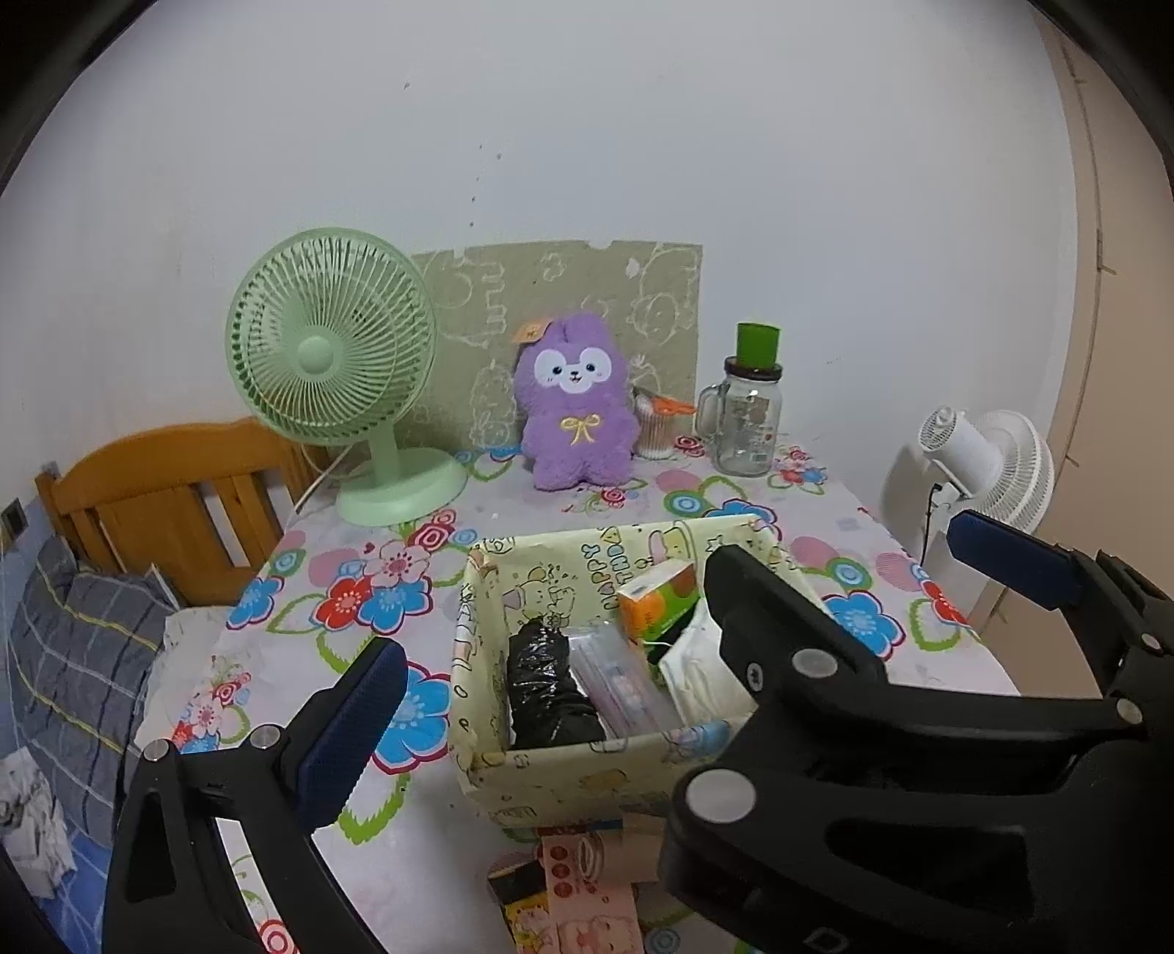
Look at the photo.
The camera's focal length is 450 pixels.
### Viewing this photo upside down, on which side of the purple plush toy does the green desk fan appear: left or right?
Right

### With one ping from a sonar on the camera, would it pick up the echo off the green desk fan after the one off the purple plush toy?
No

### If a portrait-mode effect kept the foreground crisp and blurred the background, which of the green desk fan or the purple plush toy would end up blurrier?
The purple plush toy

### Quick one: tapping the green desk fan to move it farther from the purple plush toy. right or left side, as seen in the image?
Right

